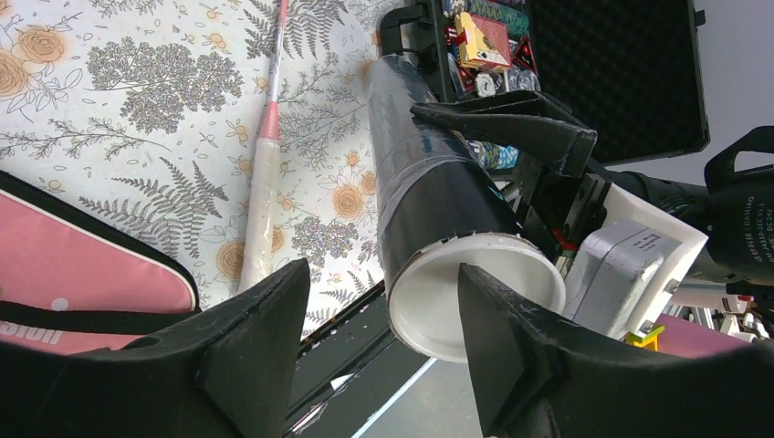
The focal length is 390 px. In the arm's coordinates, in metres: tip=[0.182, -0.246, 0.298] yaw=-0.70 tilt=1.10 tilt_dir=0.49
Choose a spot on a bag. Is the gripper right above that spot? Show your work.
Bag: pixel (95, 291)
Where the gripper would land: (383, 272)
Offset right in the picture ≈ -0.091 m
Offset up in the picture ≈ -0.022 m
Picture right, in the arm's axes = (cos(yaw), sin(yaw)) = (cos(-0.70), sin(-0.70)) = (0.765, -0.644)
Picture up, in the arm's axes = (-sin(yaw), cos(yaw)) = (0.644, 0.765)
Move = offset right · picture right + offset up · picture up = -0.091 · (0.765, -0.644) + (-0.022) · (0.644, 0.765) = (-0.084, 0.042) m
New position = tip + move = (0.182, -0.246) + (-0.084, 0.042) = (0.098, -0.204) m
Length of the move = √((-0.084)² + 0.042²) = 0.094 m
Lined up (within 0.02 m)? 0.094 ≥ 0.02, so no
